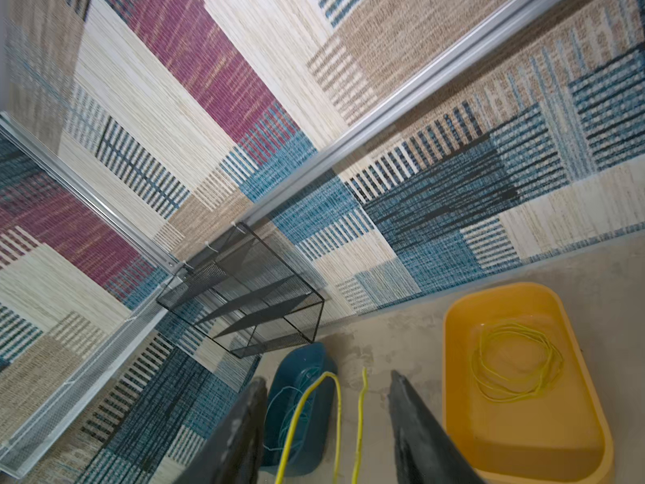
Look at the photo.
| depth to the spot at (415, 111) (mm) | 440 |
| dist the spot at (12, 376) to the spot at (52, 44) (mm) | 639 |
| distance camera to the spot at (12, 376) (mm) | 590 |
| camera range to the spot at (248, 180) (mm) | 611 |
| more distant of the spot at (548, 299) / the spot at (124, 414) | spot at (124, 414) |
| Euclidean the spot at (124, 414)–the spot at (248, 180) (mm) | 633 |
| the spot at (272, 176) range from camera (mm) | 589 |
| estimated 3D distance, the spot at (415, 111) to the spot at (272, 176) (mm) | 306 |
